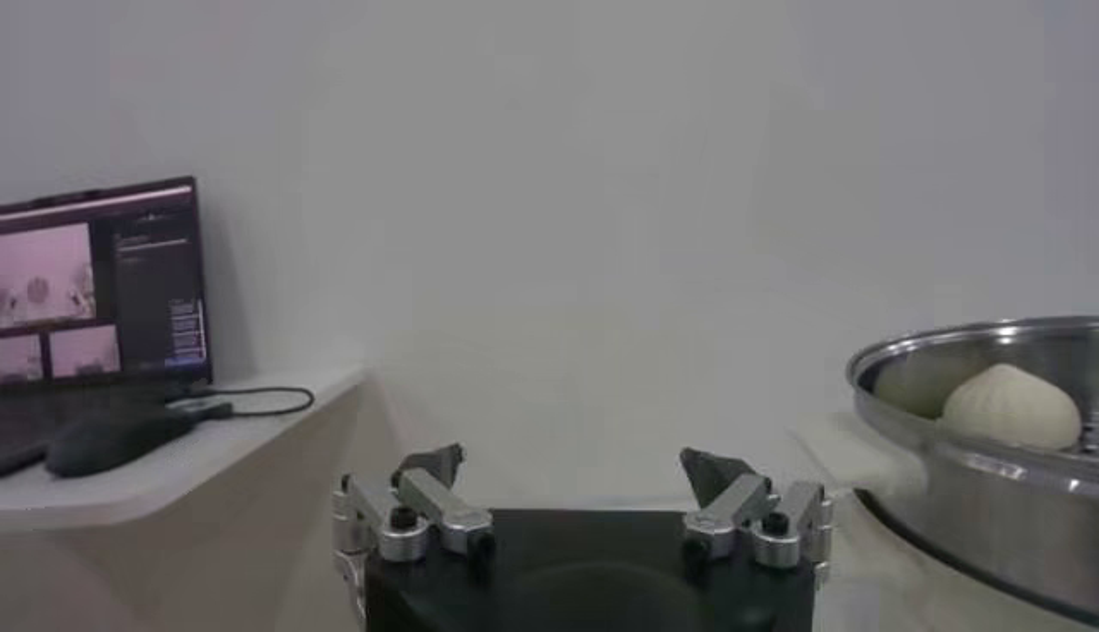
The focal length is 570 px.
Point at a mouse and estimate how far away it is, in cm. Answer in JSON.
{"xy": [97, 443], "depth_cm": 43.1}
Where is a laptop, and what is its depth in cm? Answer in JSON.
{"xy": [105, 325], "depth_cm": 68.5}
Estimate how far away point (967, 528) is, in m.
0.276
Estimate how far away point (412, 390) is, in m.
0.698
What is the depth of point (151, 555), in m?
0.795
